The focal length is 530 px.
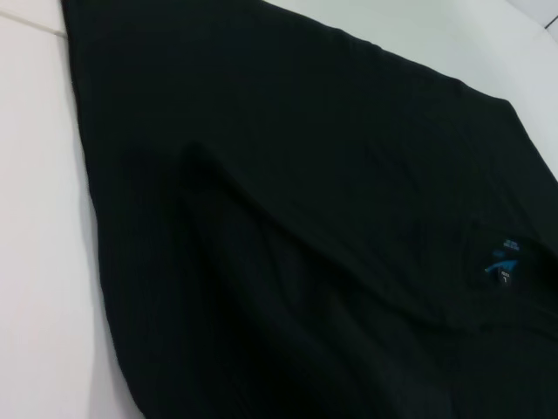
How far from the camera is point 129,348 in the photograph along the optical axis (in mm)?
202

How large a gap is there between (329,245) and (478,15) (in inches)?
25.68

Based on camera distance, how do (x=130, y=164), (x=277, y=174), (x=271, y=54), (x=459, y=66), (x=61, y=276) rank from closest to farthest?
(x=61, y=276) < (x=130, y=164) < (x=277, y=174) < (x=271, y=54) < (x=459, y=66)

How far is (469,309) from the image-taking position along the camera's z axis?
0.336 metres

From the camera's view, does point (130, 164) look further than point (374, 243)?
No

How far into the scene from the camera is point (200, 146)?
11.26 inches

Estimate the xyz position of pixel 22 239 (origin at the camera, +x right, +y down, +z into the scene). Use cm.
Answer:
(-9.5, 1.0, 20.4)

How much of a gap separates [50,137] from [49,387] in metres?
0.113

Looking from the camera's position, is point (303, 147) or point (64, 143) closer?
point (64, 143)

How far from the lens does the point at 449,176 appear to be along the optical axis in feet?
1.425

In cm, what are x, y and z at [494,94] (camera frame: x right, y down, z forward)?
(25.9, -13.8, 62.7)

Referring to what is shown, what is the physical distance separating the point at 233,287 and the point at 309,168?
0.407ft

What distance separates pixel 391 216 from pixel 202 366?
0.187m

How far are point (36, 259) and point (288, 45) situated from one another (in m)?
0.274

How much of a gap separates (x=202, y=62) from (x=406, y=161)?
0.571 feet

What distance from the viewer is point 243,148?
31.0 centimetres

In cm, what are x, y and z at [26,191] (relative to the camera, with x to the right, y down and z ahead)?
(-10.0, -0.8, 21.7)

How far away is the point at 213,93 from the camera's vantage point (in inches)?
12.71

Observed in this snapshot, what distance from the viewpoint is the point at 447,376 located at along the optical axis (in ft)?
0.951

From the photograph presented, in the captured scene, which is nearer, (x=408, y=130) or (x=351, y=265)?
(x=351, y=265)

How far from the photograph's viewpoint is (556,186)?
1.821ft

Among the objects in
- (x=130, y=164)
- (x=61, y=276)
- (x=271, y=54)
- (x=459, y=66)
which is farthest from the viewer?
(x=459, y=66)

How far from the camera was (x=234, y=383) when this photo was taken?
217 millimetres
